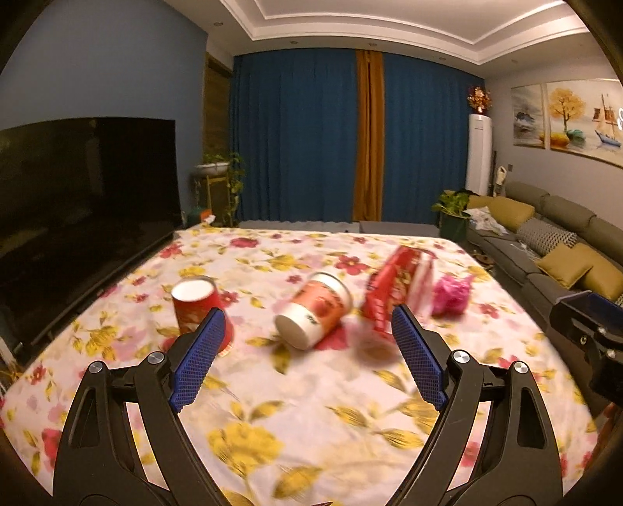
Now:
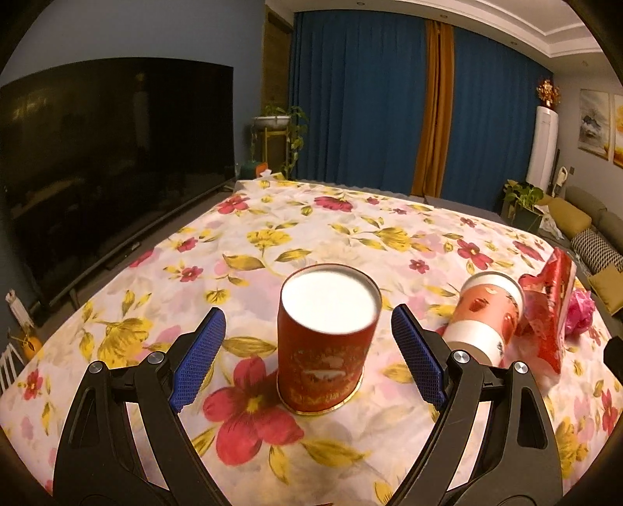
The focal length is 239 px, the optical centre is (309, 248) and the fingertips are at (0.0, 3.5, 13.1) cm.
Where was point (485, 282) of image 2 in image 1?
[310, 280]
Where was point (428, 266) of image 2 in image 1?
[301, 279]
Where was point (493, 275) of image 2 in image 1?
[318, 275]
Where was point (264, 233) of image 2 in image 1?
[189, 269]
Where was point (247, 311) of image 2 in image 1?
[174, 315]
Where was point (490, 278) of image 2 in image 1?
[315, 276]
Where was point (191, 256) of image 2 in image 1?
[142, 287]
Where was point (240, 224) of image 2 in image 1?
[174, 264]
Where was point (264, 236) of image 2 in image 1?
[189, 271]
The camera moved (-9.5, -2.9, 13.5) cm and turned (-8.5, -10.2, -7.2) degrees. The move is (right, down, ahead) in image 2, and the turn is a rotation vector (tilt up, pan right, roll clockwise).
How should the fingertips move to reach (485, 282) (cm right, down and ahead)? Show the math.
Same point in image 1: (310, 280)
Lens distortion: too large to triangulate
Depth ≈ 15.6 cm
Right of the camera ≈ 14.7 cm
Down from the camera ≈ 2.9 cm
Offset = (right, down, depth) - fingertips = (14.7, 2.9, 15.6) - (0.0, 3.5, 13.1) = (14.7, -0.6, 2.5) cm
Between the fingers? no
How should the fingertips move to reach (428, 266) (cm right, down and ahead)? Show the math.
Same point in image 1: (301, 279)
Lens distortion: too large to triangulate
Depth ≈ 27.7 cm
Right of the camera ≈ 15.2 cm
Down from the camera ≈ 2.4 cm
Offset = (right, down, depth) - fingertips = (15.2, 2.4, 27.7) - (0.0, 3.5, 13.1) = (15.2, -1.1, 14.6) cm
Between the fingers? no
